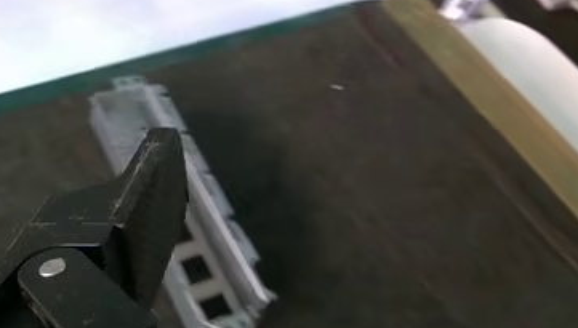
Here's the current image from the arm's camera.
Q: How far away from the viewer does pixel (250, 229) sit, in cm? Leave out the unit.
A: 35
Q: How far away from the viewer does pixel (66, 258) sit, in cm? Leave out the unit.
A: 11
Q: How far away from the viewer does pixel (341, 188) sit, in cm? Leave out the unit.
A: 38
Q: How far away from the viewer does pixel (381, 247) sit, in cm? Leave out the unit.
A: 36
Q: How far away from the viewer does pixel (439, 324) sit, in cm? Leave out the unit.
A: 34
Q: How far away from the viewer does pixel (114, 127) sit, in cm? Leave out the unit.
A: 35
